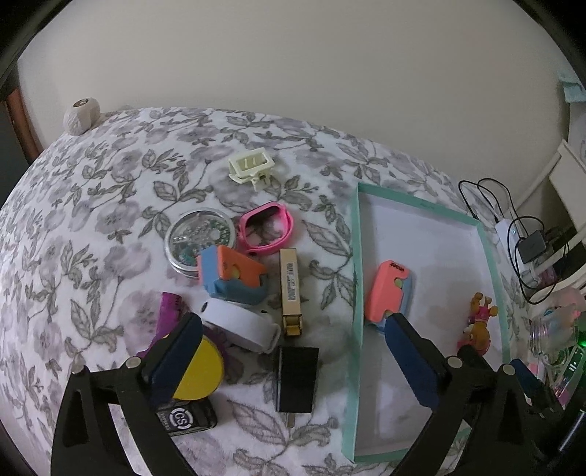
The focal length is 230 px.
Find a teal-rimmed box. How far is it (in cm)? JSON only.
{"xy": [422, 205], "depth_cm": 26.3}
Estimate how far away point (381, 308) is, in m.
0.184
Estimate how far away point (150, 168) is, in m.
0.265
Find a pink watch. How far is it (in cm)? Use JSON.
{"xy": [255, 217], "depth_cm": 22.9}
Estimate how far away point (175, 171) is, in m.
0.265
